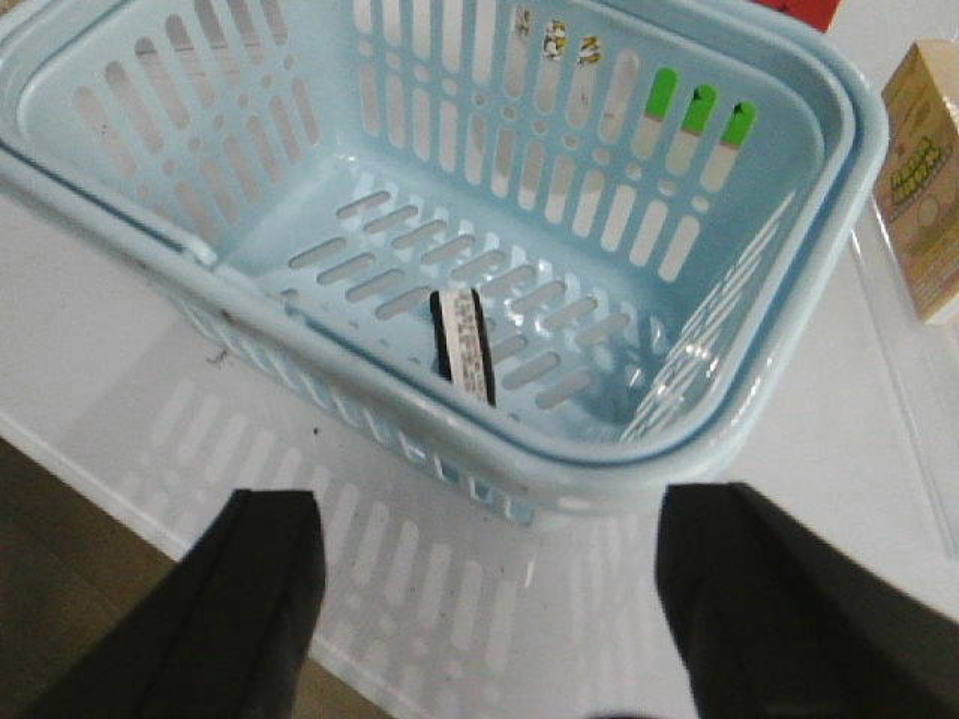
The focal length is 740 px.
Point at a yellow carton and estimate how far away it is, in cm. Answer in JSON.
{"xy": [917, 187], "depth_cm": 44.9}
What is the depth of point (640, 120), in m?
0.360
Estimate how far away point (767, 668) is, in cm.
7.8
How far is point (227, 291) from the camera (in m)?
0.237
